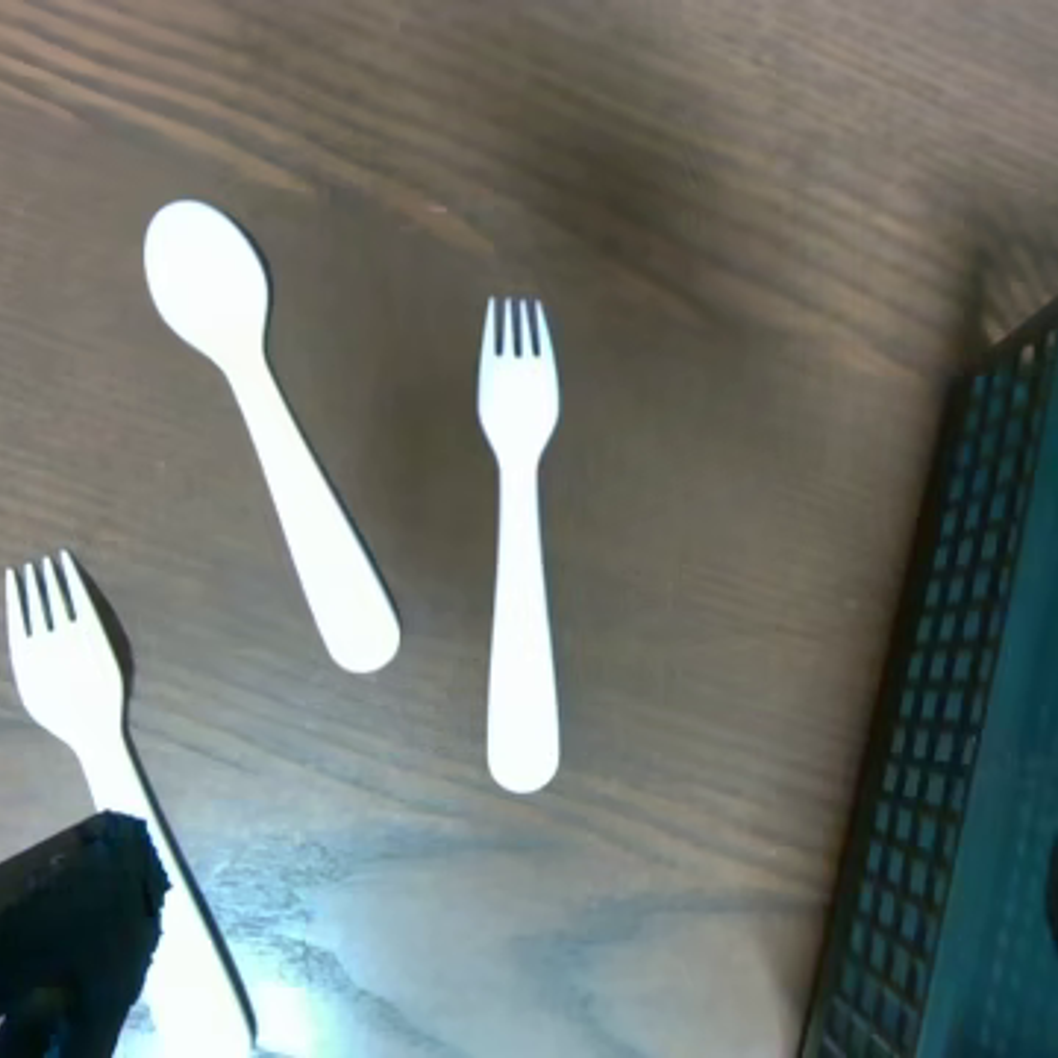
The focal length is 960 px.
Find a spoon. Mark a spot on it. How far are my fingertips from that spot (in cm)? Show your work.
Where the fingertips would meet: at (586, 869), depth ≈ 9.5 cm
Spoon: at (207, 274), depth ≈ 30.1 cm
Forward = object depth − fingertip depth = 30.1 − 9.5 = 20.6 cm
Right of the fingertips ≈ -12.2 cm
Down from the fingertips ≈ -11.5 cm
Total distance = √(forward² + right² + down²) = √(20.6² + (-12.2)² + (-11.5)²) = 26.6 cm
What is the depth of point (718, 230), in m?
0.337
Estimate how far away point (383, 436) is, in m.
0.306
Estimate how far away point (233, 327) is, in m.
0.301
